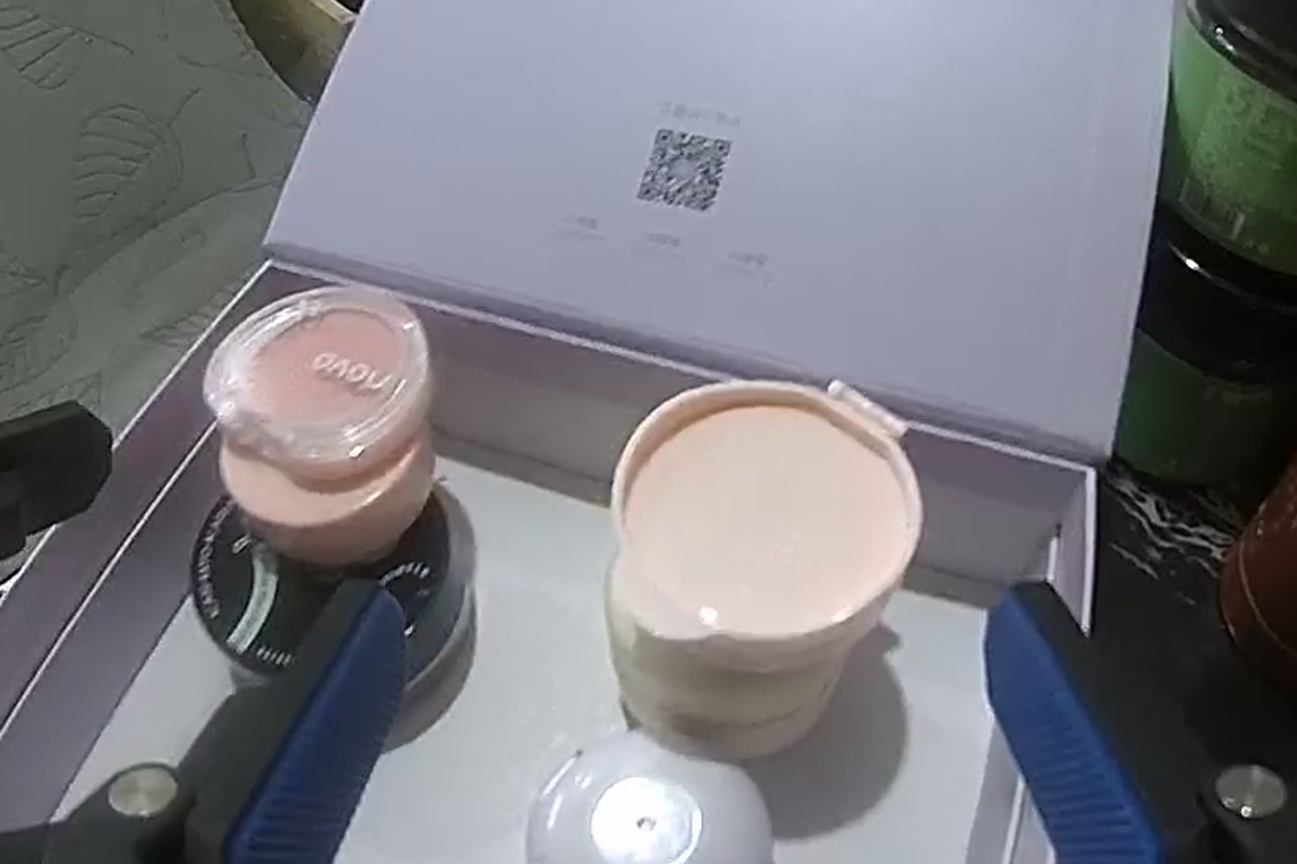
can you tell me if the peach lid is down or up from the open lavender gift box at column 994, row 837 in the picture?
Up.

Is the 10 cm finger gap wide enough to fit the peach lid?
Yes.

what move in the camera's directions, left/right, up/down and forward/back, gets the peach lid at column 763, row 570 to where the small white dome at column 645, row 853 is? A rough figure will do.
2 cm left, 6 cm down, 1 cm back.

Going from the peach lid at column 763, row 570 to the black jar at column 258, row 601, what are the camera-frame left/right, up/down and forward/back distances? A rough figure will do.
11 cm left, 2 cm down, 3 cm forward.

Pick the open lavender gift box at column 994, row 837 as your reference: is the peach lid to the left or to the right in the frame?
Left.

